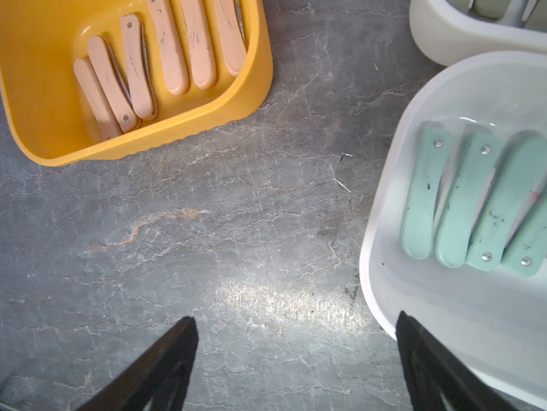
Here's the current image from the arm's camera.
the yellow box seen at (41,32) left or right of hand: left
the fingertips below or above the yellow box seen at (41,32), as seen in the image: below
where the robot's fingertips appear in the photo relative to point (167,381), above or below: above
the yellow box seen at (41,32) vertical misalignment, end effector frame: 127 millimetres up
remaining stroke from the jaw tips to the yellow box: 214 millimetres
